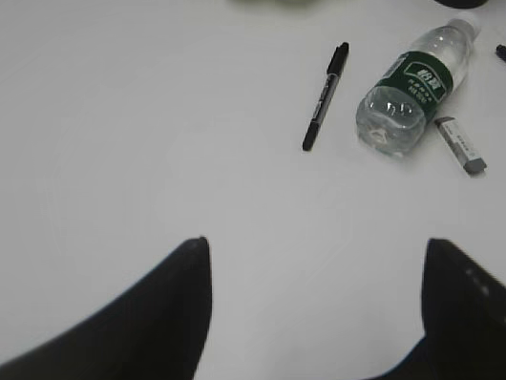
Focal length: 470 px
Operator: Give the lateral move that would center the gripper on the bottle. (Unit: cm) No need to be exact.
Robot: 7cm to the right, roughly.
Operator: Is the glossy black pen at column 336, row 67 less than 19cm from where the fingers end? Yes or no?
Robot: no
